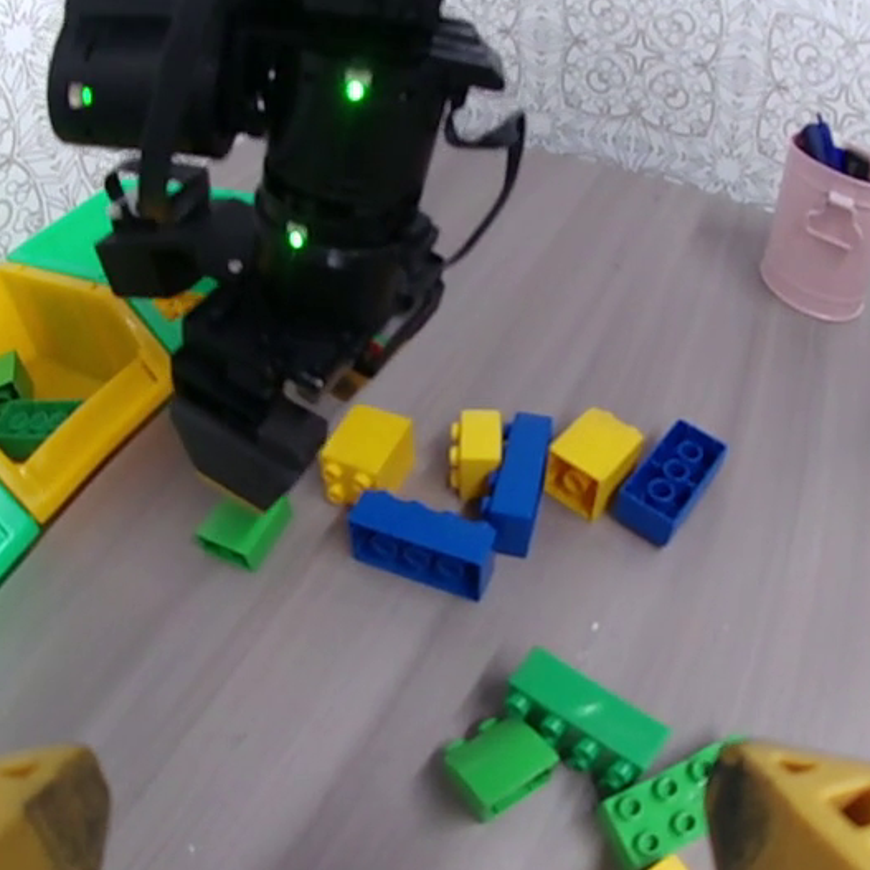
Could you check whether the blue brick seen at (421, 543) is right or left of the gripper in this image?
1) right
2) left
1
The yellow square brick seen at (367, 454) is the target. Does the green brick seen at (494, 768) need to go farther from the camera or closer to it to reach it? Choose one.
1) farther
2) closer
1
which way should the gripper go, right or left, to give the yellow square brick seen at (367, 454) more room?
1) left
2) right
2
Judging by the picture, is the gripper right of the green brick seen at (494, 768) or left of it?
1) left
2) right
1
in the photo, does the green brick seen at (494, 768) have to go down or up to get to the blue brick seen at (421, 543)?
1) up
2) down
1
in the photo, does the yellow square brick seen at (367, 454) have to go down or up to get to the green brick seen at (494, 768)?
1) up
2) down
2
